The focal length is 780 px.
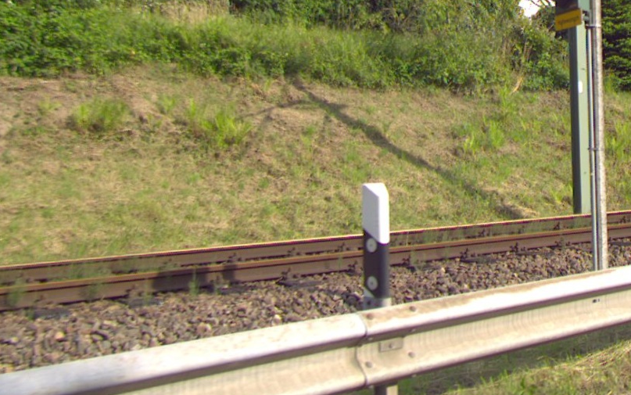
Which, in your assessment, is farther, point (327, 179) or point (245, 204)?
point (327, 179)

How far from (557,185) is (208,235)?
7449 mm

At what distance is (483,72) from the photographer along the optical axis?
61.7ft

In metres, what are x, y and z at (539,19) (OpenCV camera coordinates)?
(5.98, -4.60, 19.95)

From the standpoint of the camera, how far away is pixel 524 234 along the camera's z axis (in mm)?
8138

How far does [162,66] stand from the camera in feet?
52.3

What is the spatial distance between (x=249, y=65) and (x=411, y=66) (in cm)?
393

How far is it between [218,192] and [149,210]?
1.29 meters

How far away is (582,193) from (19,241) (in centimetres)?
891

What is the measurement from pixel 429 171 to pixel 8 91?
24.4 feet

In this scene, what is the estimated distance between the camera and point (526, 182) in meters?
15.5

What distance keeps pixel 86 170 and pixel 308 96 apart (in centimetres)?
508

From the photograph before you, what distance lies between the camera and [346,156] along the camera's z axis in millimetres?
14979

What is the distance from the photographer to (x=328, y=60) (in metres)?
17.7

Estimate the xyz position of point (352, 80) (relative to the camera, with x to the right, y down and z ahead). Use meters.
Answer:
(0.84, -2.50, 17.48)

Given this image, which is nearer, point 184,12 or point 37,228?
point 37,228

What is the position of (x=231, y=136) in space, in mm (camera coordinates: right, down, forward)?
(-1486, -1089, 14716)

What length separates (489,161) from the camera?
52.6 feet

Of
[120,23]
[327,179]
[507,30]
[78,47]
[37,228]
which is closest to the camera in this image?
[37,228]

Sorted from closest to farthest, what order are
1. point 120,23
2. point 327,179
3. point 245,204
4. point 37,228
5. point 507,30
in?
1. point 37,228
2. point 245,204
3. point 327,179
4. point 120,23
5. point 507,30

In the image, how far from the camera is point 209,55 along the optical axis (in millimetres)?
16165

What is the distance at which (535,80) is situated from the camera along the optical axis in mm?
19614

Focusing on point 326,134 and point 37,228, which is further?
point 326,134
